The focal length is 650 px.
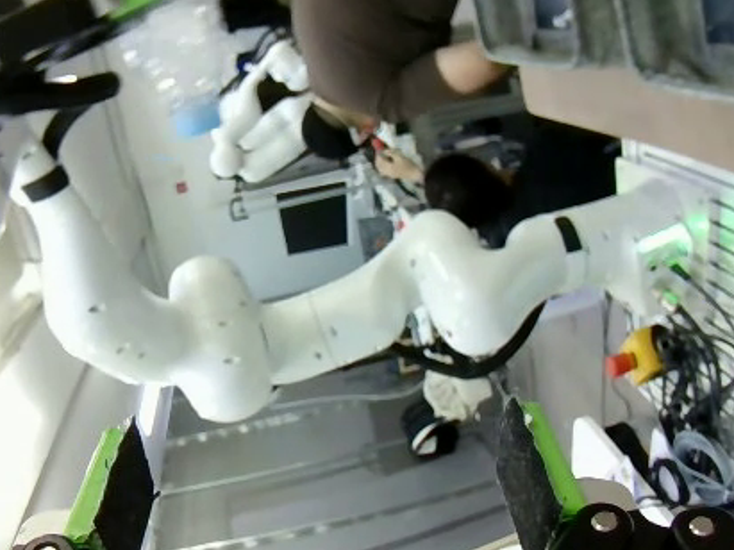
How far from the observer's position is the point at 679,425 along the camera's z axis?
0.911 metres

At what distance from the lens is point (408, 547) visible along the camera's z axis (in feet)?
12.625

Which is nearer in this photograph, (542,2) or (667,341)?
(542,2)

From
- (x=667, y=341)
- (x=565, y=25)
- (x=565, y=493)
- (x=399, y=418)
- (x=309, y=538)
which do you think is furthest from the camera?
(x=399, y=418)

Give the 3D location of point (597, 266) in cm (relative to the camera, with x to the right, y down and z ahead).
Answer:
(31.7, -1.0, 86.3)

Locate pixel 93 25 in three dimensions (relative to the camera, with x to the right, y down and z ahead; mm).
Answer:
(-150, -140, 324)

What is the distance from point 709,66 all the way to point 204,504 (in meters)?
4.206

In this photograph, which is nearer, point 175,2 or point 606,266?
point 175,2

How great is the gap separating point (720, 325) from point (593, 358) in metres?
2.536

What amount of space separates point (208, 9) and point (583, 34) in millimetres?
421

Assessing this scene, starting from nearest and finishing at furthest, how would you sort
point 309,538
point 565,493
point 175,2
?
point 565,493 → point 175,2 → point 309,538

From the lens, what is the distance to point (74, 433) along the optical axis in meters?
3.207

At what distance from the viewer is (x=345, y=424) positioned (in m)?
4.878

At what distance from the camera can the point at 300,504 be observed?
4169mm

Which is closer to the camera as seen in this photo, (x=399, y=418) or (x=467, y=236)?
(x=467, y=236)

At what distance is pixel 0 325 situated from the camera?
8.747ft

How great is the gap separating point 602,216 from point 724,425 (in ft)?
1.183

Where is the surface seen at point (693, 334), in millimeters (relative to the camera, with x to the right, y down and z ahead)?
(474, 87, 863)

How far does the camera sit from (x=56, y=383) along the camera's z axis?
10.439 feet

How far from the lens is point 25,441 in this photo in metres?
2.667

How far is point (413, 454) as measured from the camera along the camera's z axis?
451.7cm

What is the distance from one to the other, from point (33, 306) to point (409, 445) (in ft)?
8.426

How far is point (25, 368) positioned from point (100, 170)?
2469mm
